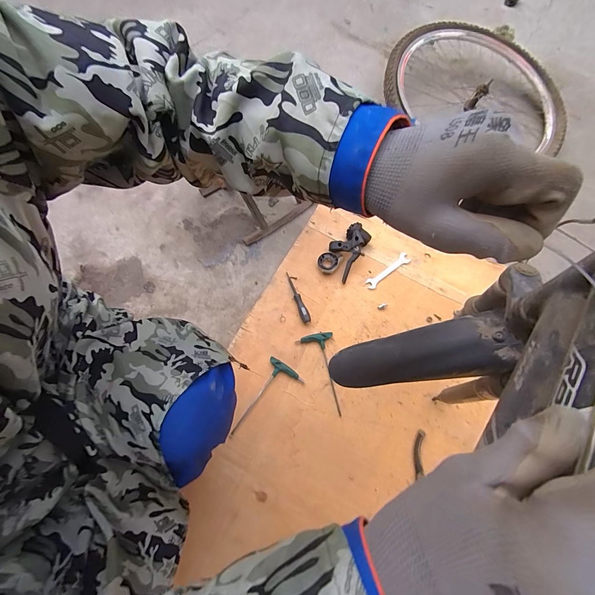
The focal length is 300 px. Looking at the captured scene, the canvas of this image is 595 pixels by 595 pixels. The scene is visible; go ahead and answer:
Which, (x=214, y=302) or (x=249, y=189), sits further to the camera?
(x=214, y=302)

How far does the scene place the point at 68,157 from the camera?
24.5 cm

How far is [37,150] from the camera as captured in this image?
235 mm

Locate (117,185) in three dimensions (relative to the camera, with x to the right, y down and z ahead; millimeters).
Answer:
(-200, -124, 333)

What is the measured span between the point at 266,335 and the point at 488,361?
0.469m

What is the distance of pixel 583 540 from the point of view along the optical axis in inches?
4.05

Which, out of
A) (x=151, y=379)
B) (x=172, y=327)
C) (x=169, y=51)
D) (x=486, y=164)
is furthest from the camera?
(x=172, y=327)

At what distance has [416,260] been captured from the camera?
0.831 metres

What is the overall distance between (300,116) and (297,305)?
1.799 ft

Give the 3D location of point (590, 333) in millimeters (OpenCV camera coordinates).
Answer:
(185, 23, 190)

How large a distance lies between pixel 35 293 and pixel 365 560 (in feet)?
0.962

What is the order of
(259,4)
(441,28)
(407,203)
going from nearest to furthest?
(407,203) → (441,28) → (259,4)

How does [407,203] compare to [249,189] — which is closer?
[407,203]

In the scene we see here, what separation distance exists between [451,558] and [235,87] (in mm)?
320

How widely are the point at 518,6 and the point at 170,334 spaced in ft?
6.648

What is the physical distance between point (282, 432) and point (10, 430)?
476mm

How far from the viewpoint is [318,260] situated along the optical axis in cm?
79.6

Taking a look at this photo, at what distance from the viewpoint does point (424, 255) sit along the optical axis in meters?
0.840

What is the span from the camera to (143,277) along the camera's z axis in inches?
30.77

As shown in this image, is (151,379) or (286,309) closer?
(151,379)

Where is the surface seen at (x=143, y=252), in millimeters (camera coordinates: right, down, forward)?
(-417, -123, 812)

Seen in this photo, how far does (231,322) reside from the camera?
74.8cm

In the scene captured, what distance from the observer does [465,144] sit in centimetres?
17.3
